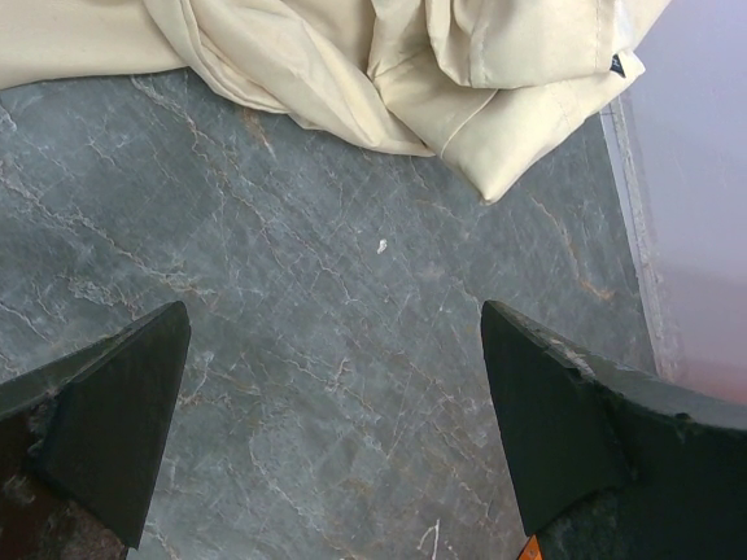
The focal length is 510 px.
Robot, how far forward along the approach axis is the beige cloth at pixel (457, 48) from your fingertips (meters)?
Roughly 0.164 meters
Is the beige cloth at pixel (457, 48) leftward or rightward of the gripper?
Right
